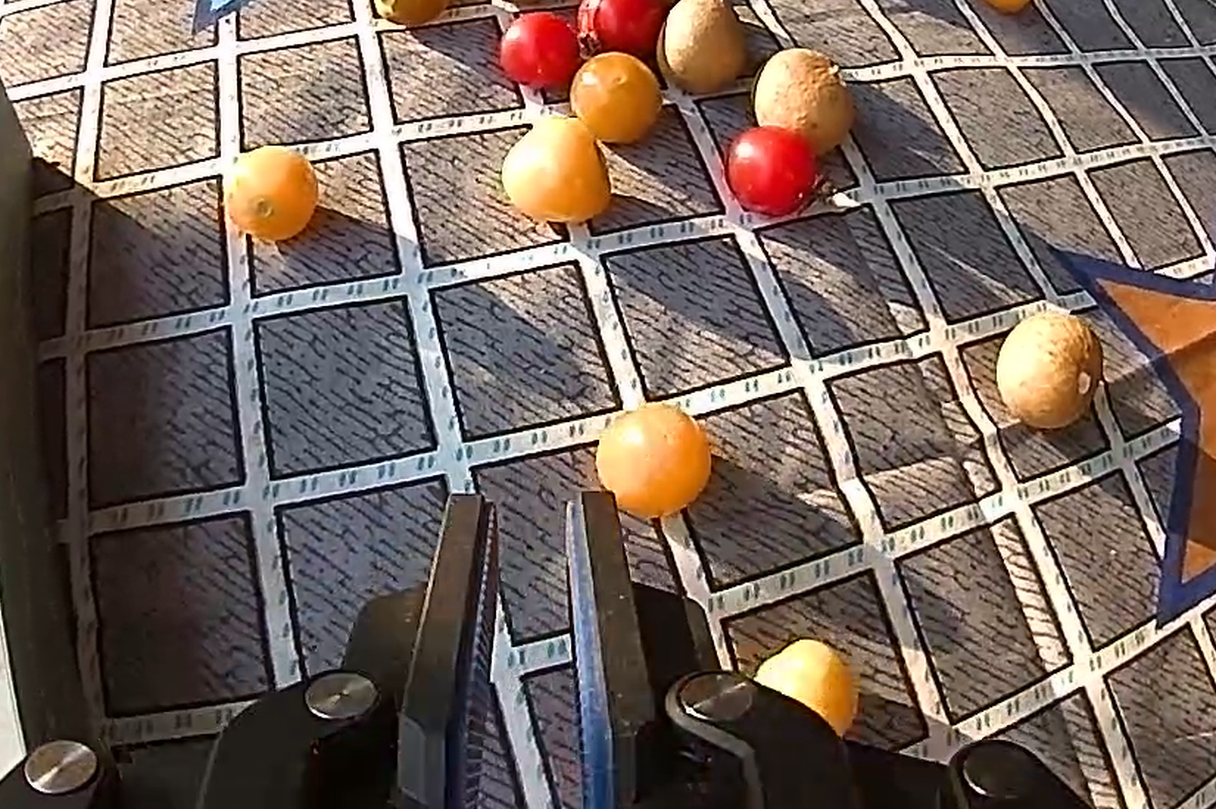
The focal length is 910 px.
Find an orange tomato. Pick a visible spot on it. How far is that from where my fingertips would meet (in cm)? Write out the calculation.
Where the fingertips would meet: at (529, 521), depth ≈ 13.1 cm
Orange tomato: at (273, 187), depth ≈ 19.4 cm
Ahead = object depth − fingertip depth = 19.4 − 13.1 = 6.3 cm
Right of the fingertips ≈ -5.7 cm
Down from the fingertips ≈ -5.6 cm
Straight-line distance = √(ahead² + right² + down²) = √(6.3² + (-5.7)² + (-5.6)²) = 10.2 cm
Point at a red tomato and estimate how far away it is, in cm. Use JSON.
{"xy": [772, 166], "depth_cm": 20.6}
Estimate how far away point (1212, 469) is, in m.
0.185
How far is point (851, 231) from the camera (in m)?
0.218
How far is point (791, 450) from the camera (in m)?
0.185
